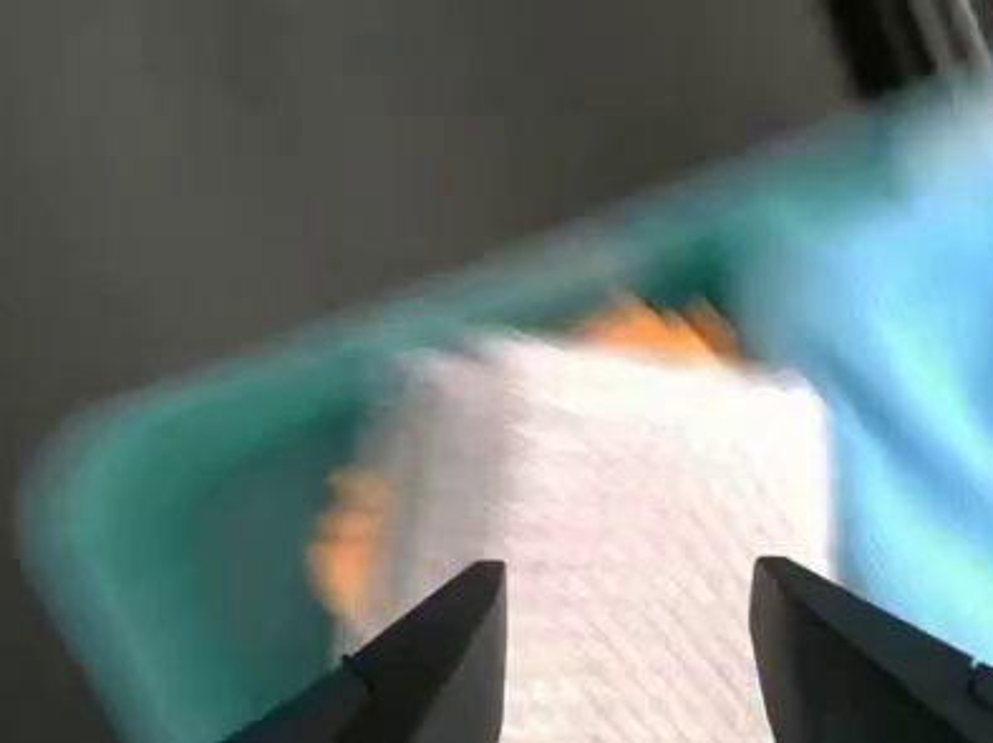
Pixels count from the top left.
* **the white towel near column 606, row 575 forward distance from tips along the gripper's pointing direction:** 5.6cm
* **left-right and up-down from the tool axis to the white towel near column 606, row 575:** 0.1cm to the right, 2.8cm down
